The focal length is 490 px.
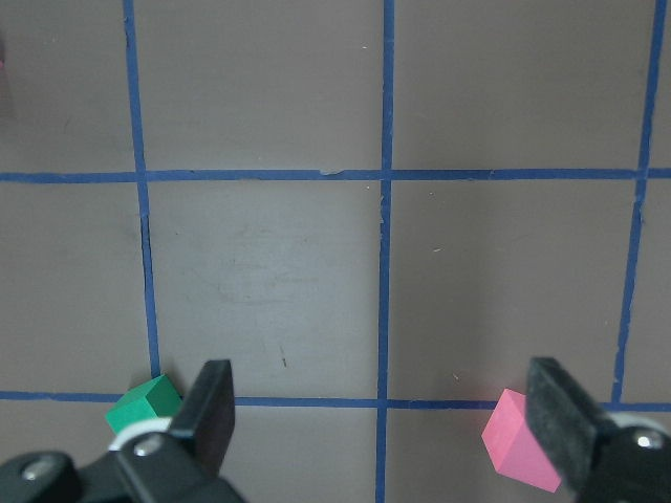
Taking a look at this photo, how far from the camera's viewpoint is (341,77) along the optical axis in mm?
450

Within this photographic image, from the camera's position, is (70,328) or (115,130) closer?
(115,130)

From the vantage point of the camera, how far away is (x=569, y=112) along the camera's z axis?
448 millimetres

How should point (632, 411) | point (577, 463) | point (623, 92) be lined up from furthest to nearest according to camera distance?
point (632, 411) → point (623, 92) → point (577, 463)

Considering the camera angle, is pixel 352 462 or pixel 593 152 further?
pixel 352 462

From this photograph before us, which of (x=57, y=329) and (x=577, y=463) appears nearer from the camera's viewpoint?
(x=577, y=463)

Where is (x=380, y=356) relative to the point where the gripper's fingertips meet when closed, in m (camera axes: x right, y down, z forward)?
(0.025, 0.071, 0.342)

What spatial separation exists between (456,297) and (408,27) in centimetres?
25.7

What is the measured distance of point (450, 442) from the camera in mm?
516

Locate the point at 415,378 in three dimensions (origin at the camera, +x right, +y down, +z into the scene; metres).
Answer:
(0.073, 0.133, 0.504)

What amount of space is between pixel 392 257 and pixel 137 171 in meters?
0.261

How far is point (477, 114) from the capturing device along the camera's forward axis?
45.2 centimetres

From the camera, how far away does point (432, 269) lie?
18.95 inches

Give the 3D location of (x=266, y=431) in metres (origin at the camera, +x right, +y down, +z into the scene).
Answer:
(-0.083, 0.194, 0.522)

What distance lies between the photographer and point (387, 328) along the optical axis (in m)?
0.495

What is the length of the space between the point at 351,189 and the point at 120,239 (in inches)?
9.31

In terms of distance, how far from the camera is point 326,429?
1.702 ft

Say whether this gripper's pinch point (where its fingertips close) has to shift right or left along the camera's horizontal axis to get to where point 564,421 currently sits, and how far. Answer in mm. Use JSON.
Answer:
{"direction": "right", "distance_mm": 42}

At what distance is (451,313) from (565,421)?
1.234ft

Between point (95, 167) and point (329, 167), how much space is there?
0.228 metres

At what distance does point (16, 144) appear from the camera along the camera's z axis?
0.474 metres

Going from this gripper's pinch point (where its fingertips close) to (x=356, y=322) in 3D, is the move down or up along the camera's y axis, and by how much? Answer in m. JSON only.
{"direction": "down", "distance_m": 0.035}

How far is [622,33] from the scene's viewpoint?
1.423ft

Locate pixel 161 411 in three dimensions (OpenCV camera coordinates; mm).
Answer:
(-180, 159, 482)

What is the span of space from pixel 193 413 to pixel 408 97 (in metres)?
0.394

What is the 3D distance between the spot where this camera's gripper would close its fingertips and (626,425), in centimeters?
7.3

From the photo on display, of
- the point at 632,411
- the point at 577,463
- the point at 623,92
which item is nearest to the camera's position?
the point at 577,463
